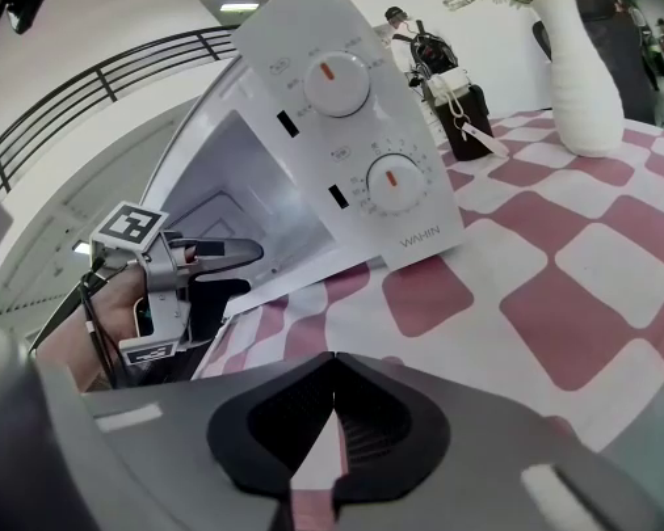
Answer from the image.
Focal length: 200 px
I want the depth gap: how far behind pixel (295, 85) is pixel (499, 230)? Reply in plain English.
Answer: By about 54 millimeters.
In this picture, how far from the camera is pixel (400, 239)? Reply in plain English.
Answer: Estimated at 166 millimeters.
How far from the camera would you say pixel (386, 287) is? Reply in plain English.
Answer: It's 202 millimeters away.
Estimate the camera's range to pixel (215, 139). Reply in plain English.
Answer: I'd say 164 millimeters.
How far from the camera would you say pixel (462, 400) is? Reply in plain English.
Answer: Maybe 57 millimeters.
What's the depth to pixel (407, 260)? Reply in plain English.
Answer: Close to 178 millimeters.
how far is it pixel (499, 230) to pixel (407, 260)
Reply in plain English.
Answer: Around 98 millimeters, point to point.
